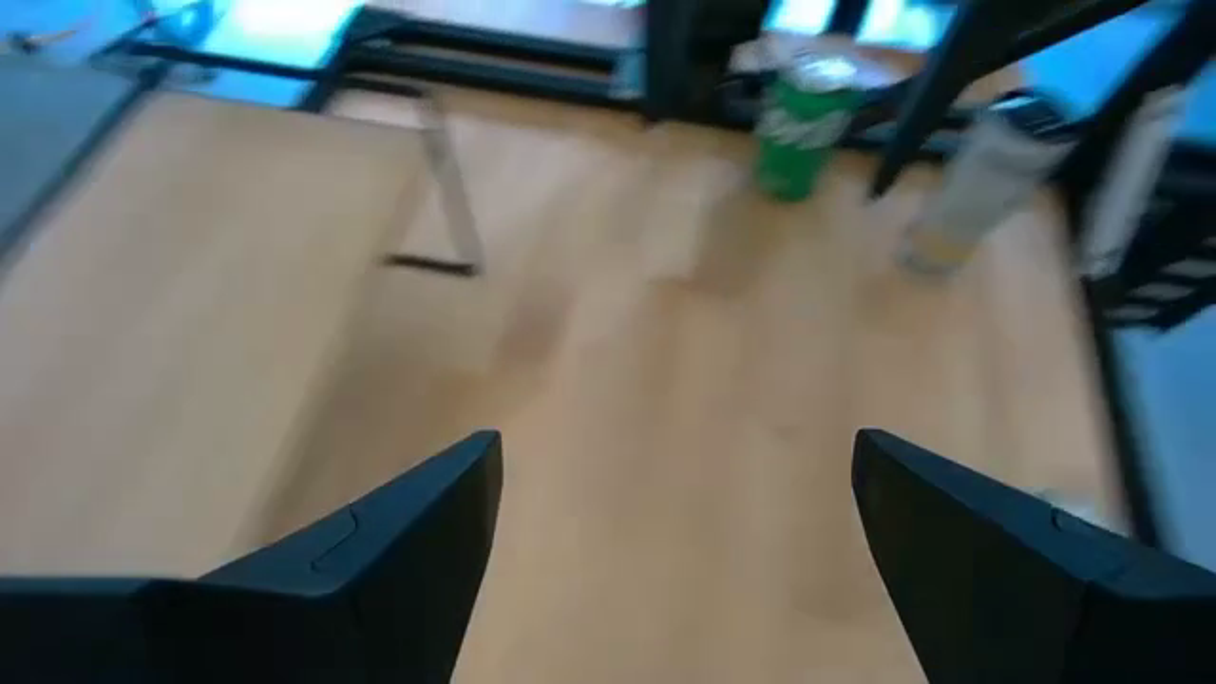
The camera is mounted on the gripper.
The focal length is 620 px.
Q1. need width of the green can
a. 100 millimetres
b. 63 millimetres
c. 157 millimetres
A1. b

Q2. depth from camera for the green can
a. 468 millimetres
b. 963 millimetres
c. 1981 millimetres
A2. a

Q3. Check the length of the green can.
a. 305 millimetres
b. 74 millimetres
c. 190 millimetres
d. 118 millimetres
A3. d

